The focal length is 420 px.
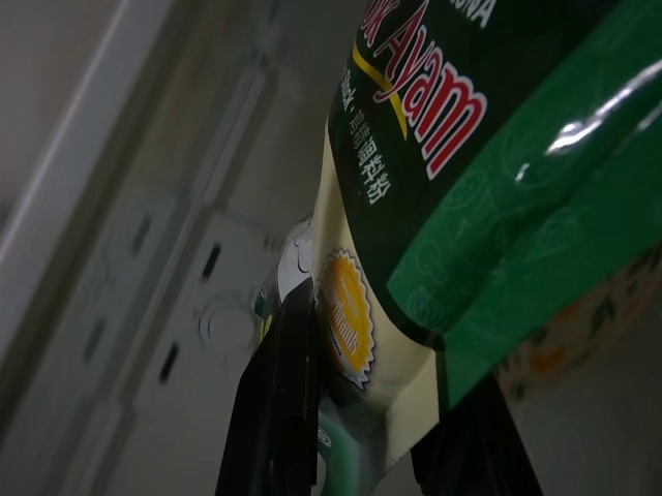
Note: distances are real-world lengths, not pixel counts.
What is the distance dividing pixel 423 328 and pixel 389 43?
5.4 cm

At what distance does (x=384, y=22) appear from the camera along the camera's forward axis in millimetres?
85

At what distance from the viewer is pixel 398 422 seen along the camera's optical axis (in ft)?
0.231

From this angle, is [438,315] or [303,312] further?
[303,312]

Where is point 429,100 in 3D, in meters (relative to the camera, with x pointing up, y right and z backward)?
(0.023, 0.015, -0.066)

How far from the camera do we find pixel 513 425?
0.215ft

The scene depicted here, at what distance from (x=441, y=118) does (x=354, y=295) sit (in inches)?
1.26

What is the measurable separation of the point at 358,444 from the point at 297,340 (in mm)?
24

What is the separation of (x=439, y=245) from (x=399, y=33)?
0.144 feet

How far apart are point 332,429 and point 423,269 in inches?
1.72

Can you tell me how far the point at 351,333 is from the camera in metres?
0.074

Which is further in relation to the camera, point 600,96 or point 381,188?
point 381,188

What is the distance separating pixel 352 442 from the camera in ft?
0.269

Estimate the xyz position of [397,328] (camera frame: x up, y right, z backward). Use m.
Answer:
(-0.012, 0.010, -0.065)

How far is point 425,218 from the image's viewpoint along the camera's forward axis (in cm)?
6.1

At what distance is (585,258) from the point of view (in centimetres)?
5.1

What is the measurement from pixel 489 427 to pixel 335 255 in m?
0.038

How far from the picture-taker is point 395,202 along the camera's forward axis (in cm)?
6.6

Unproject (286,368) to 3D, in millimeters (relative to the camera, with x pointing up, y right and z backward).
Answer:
(-21, -8, -72)

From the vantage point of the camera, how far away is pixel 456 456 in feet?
0.220

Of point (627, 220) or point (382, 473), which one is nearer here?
point (627, 220)
